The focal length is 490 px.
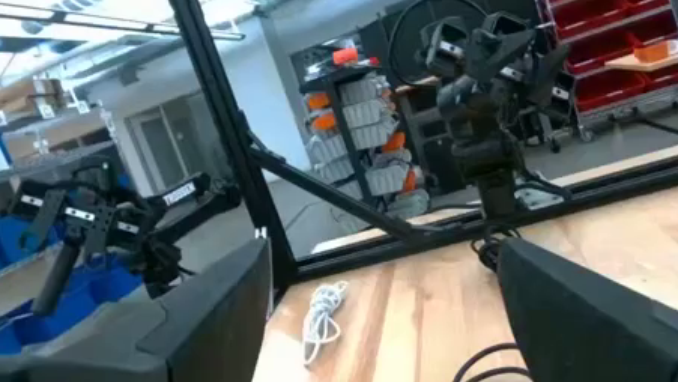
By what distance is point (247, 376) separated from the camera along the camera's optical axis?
87 mm

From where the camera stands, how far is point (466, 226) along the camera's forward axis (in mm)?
739

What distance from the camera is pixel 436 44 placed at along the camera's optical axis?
53.9 cm

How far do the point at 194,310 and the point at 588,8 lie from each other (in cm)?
464.2

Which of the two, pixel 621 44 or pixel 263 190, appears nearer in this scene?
pixel 263 190

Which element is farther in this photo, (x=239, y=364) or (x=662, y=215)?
(x=662, y=215)

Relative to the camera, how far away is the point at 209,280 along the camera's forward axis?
0.080m

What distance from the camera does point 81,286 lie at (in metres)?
3.156

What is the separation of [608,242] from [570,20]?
4062mm

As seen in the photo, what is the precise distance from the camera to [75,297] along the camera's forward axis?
10.157ft

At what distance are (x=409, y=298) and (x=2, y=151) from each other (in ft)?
10.516

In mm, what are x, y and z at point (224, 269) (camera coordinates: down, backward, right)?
(14, -85, -20)

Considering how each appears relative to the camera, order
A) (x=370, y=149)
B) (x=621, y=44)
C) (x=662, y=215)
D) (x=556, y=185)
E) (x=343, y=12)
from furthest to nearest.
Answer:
(x=343, y=12) → (x=621, y=44) → (x=370, y=149) → (x=556, y=185) → (x=662, y=215)

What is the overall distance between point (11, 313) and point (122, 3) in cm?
306.9

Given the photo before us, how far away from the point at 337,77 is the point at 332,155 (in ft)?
1.599

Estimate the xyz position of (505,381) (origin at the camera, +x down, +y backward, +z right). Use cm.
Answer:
(16.0, -41.3, 14.1)

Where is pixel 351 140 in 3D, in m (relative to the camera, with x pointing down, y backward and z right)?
(-0.314, -3.009, 0.074)

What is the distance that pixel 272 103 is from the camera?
17.419ft

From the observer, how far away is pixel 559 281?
8.1 cm

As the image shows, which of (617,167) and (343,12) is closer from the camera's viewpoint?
(617,167)

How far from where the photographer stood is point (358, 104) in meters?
2.963

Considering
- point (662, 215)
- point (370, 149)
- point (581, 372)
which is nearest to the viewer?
point (581, 372)

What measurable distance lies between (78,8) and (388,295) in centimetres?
469.4
